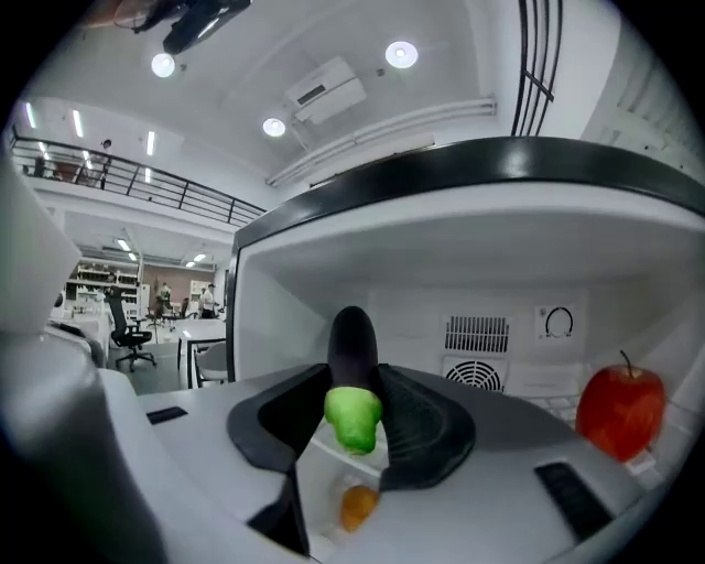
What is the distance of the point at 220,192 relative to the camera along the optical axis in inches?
126.28

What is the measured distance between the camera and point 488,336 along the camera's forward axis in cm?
18.1

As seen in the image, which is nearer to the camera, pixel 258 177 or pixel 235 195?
pixel 235 195

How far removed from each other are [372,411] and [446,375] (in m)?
0.181

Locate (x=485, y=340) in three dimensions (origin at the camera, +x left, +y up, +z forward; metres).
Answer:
(-0.179, -0.080, 0.182)

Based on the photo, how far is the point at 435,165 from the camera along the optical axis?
4.6cm

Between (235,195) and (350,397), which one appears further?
(235,195)

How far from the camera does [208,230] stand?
3.157 metres

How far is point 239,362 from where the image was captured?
4.43 inches

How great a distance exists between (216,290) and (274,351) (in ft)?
21.444

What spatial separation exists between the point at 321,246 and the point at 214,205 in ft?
15.514

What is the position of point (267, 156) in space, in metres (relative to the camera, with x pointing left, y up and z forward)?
(2.514, 3.688, 3.932)

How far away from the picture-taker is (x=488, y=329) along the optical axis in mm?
182

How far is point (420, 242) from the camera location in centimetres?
6.8

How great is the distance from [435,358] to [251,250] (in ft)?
0.840

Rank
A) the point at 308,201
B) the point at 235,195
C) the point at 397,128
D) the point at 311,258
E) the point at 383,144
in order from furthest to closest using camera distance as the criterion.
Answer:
the point at 235,195 → the point at 383,144 → the point at 397,128 → the point at 311,258 → the point at 308,201

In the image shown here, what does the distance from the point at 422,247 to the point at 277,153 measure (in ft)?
19.279

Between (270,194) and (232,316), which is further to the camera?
(270,194)

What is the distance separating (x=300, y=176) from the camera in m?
4.255

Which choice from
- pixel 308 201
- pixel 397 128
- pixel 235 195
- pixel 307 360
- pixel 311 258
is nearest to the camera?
pixel 308 201

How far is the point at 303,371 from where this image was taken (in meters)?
0.088

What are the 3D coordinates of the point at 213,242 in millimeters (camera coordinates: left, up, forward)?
(3697, 1031, 3621)
